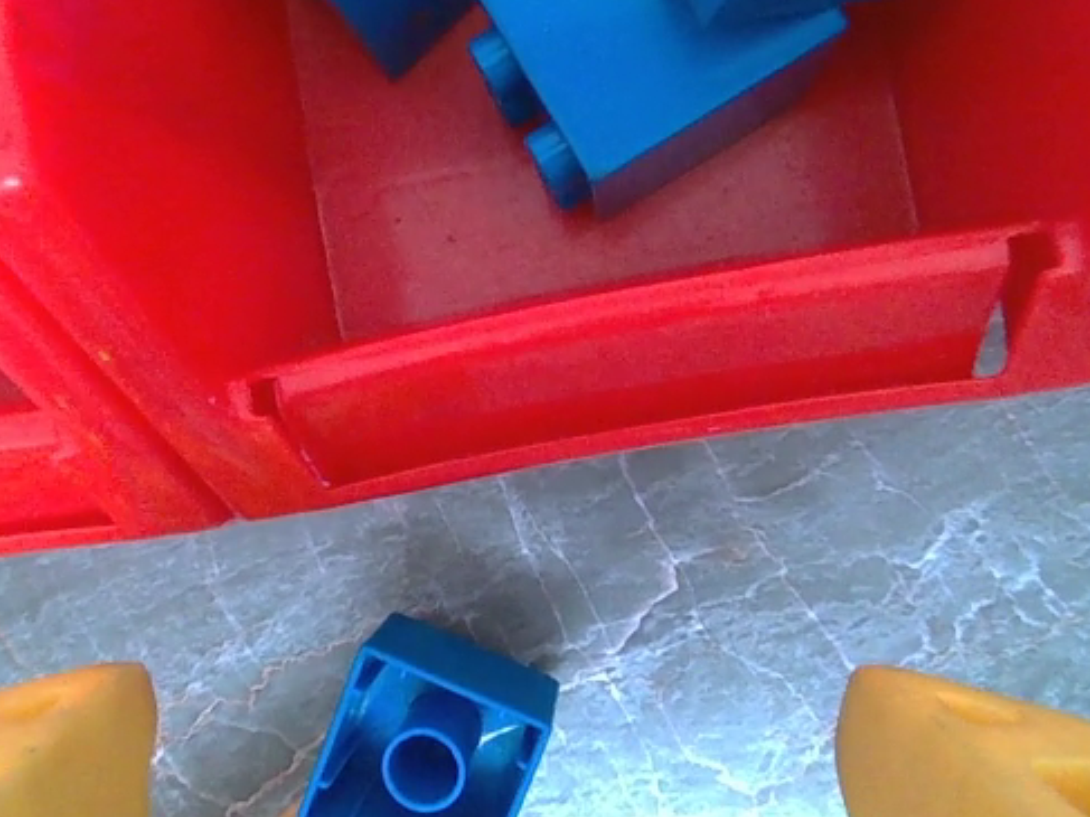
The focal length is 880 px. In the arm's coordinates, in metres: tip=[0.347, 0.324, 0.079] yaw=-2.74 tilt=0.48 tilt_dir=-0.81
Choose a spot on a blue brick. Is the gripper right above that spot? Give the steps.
Blue brick: at (439, 728)
Where the gripper would land: (562, 577)
Gap right in the picture ≈ -0.017 m
Gap up in the picture ≈ -0.019 m
Picture right, in the arm's axes = (cos(yaw), sin(yaw)) = (cos(-2.74), sin(-2.74)) = (-0.920, -0.391)
Picture up, in the arm's axes = (-sin(yaw), cos(yaw)) = (0.391, -0.920)
Move = gap right × picture right + gap up × picture up = -0.017 × (-0.920, -0.391) + (-0.019) × (0.391, -0.920) = (0.008, 0.024) m
Target = tip + move = (0.347, 0.324) + (0.008, 0.024) = (0.355, 0.348) m
Length of the move = √(0.008² + 0.024²) = 0.025 m
Lined up (within 0.02 m)? 0.025 ≥ 0.02, so no
